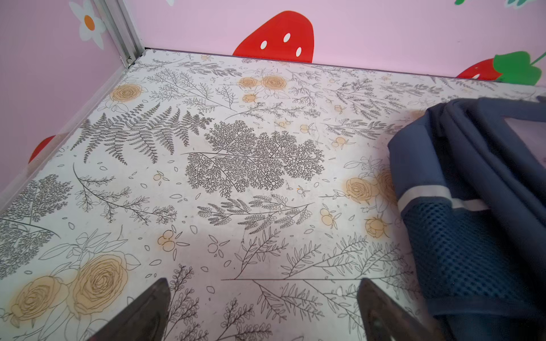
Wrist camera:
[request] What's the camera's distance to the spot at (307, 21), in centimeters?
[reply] 33.2 centimeters.
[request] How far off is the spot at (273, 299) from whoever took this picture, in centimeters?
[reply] 14.4 centimeters.
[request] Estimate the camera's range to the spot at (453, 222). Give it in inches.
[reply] 5.2 inches.
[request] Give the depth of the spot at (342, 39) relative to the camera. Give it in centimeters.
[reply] 34.8 centimeters.
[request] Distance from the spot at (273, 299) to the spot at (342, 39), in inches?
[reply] 16.0 inches.
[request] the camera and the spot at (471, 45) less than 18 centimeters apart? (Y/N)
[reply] N.
